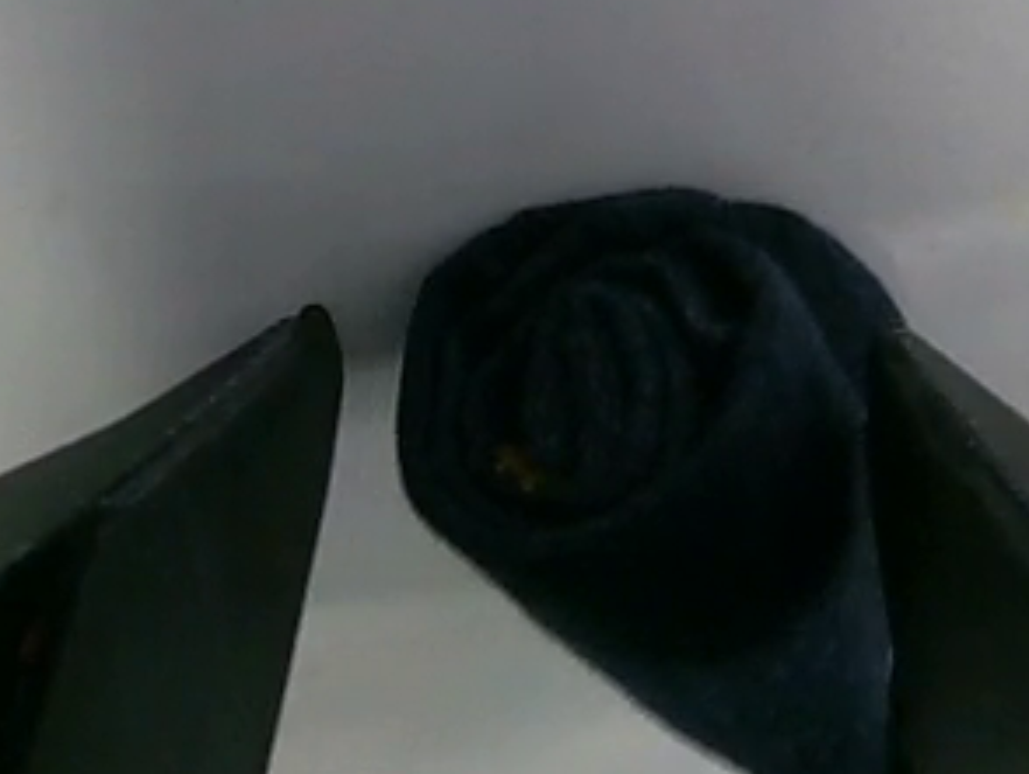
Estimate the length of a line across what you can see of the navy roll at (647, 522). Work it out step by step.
Real size ~ 5.6 cm
Edges: (646, 704), (650, 192)
Size in the image = sqrt((650 - 646)**2 + (704 - 192)**2) = 512 px
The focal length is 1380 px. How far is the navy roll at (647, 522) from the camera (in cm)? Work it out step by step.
Depth = focal length * real size / size in the image = 1380 * 5.6 / 512 = 15.1 cm
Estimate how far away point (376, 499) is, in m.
0.169
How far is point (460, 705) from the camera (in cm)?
19.7
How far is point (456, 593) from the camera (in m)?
0.184
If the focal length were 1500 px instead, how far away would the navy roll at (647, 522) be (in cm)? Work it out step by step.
Depth = focal length * real size / size in the image = 1500 * 5.6 / 512 = 16.4 cm
